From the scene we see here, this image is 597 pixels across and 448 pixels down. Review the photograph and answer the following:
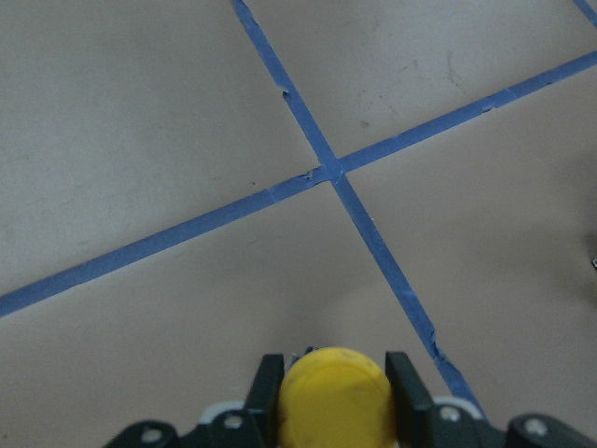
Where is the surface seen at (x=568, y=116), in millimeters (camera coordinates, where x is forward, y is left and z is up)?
(282, -175, 71)

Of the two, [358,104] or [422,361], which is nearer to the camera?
[422,361]

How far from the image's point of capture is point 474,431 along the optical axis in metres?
0.106

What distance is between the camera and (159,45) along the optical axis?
0.272 m

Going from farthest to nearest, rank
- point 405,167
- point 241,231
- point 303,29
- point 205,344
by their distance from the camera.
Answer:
point 303,29 > point 405,167 > point 241,231 > point 205,344

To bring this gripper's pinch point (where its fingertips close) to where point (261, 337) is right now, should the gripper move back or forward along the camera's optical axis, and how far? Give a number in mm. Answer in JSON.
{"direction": "forward", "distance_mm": 56}

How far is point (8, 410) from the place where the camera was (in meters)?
0.194

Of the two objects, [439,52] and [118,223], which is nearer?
[118,223]

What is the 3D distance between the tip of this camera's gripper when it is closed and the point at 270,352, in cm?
6.0

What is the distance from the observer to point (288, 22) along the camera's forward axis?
288 mm

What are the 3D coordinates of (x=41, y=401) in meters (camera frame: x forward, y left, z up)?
(0.197, 0.118, -0.081)

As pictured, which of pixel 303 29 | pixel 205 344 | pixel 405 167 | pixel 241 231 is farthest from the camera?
pixel 303 29

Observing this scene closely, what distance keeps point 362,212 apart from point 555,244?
0.372ft

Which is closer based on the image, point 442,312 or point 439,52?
point 442,312

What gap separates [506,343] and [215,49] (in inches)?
9.48

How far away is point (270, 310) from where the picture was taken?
221 mm

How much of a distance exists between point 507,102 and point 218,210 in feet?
0.651

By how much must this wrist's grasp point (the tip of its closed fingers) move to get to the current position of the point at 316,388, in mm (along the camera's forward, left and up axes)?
(-24, 7, 6)

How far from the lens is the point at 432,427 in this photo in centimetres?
10.7

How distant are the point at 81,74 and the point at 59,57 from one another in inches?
0.75

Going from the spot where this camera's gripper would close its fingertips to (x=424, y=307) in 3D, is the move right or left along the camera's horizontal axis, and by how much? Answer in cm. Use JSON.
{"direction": "right", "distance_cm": 5.4}

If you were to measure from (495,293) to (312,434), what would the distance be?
0.487 ft

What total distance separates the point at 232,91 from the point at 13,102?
4.93 inches

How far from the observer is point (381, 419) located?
0.134 metres

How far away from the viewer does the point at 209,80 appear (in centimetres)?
26.6

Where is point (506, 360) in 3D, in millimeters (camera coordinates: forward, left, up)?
(223, -106, -70)

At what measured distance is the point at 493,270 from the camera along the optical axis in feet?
0.788
